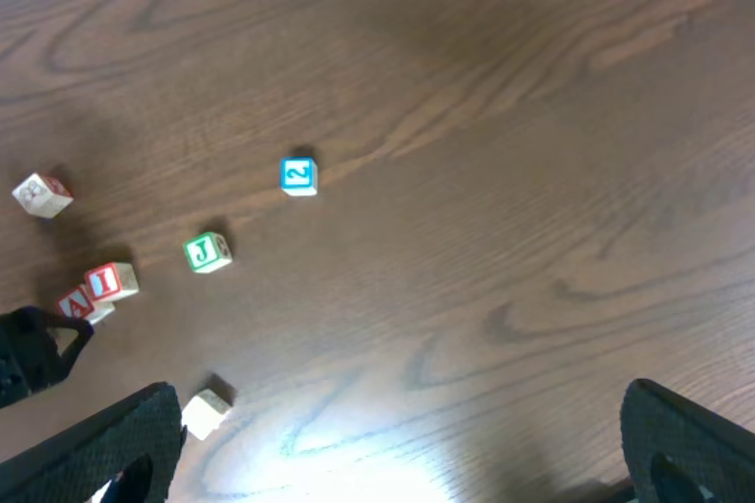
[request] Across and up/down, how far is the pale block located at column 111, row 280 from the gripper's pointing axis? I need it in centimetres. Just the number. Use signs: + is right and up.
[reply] -27.1, -13.3
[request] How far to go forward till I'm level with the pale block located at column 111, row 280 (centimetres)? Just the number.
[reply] 30.3
